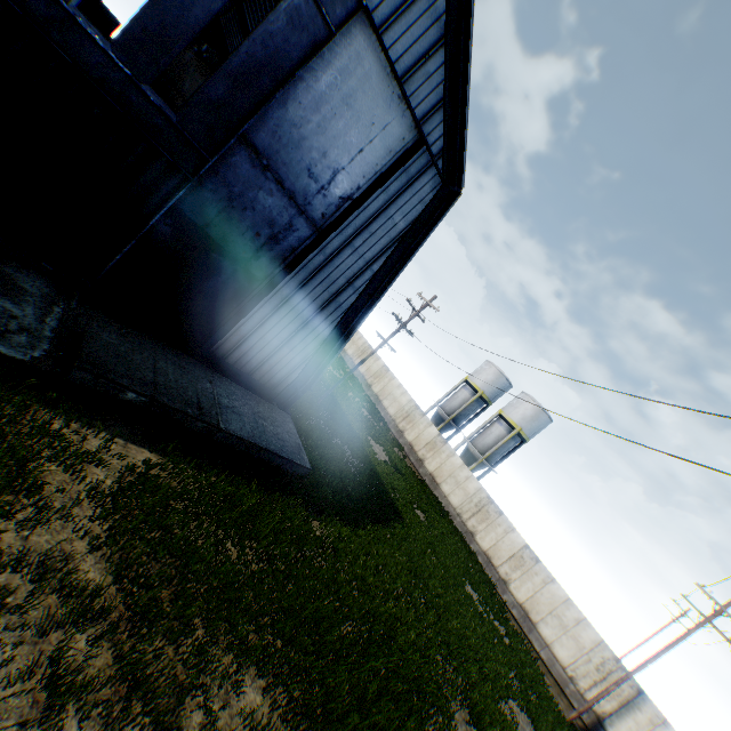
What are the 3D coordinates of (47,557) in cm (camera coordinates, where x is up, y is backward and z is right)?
(-298, -566, -492)

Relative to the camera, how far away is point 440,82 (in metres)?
11.1

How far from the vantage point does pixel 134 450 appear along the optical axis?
8539mm

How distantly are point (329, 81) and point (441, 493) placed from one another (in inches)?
1125

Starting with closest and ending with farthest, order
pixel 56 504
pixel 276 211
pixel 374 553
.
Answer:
1. pixel 56 504
2. pixel 276 211
3. pixel 374 553

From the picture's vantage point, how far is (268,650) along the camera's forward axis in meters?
7.41

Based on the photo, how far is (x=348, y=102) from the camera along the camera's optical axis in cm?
1035

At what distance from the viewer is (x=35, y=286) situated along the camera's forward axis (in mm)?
8789

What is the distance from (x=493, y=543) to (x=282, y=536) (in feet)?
72.3

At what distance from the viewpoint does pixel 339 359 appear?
4216 cm

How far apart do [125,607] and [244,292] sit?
29.5 feet

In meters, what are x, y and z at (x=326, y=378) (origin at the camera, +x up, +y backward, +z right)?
(-1.06, -29.56, -3.19)

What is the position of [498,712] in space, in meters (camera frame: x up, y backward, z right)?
(-12.22, -12.88, 4.69)

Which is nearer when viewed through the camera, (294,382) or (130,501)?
(130,501)

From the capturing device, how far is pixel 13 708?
4309mm

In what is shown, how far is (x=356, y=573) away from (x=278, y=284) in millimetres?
9996

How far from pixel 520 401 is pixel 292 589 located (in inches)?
1300

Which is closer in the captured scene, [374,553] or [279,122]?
[279,122]

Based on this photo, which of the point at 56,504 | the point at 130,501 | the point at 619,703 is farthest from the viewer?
the point at 619,703

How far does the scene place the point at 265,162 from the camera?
10.4 meters

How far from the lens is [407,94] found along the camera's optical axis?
1088 centimetres

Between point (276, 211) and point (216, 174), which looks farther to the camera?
point (276, 211)

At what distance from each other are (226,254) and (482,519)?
26082mm
